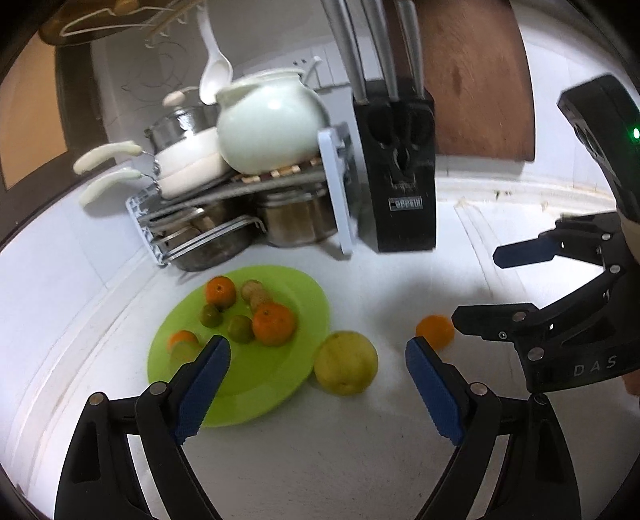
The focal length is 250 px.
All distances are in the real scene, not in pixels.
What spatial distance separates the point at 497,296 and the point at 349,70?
0.286 m

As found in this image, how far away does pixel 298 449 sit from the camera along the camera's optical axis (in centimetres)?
15.1

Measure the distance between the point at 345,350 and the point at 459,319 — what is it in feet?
0.269

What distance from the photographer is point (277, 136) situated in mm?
250

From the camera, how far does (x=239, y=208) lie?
1.292 ft

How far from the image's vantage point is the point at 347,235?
0.301m

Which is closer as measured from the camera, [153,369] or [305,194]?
[153,369]

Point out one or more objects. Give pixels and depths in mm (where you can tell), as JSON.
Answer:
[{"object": "dish rack", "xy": [337, 190], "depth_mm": 267}, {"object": "small orange", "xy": [435, 331], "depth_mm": 185}, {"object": "black knife block", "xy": [394, 172], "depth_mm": 266}, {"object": "wooden board", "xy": [476, 76]}, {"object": "lime-green plate", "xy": [256, 384], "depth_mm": 200}, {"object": "white teapot", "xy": [268, 124], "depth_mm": 241}]

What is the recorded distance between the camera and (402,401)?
167 millimetres

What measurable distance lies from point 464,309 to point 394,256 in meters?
0.207

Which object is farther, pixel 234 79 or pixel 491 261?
pixel 234 79

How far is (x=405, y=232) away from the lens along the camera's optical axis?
304 millimetres

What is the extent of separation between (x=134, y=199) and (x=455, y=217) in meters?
0.595

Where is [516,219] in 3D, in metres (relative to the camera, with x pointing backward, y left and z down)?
(-0.328, -0.358, -0.095)

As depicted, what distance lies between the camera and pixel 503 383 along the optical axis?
146mm

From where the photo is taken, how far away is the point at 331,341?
177 millimetres

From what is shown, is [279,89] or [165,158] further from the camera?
[165,158]

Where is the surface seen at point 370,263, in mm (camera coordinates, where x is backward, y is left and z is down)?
(-320, -70, -11)
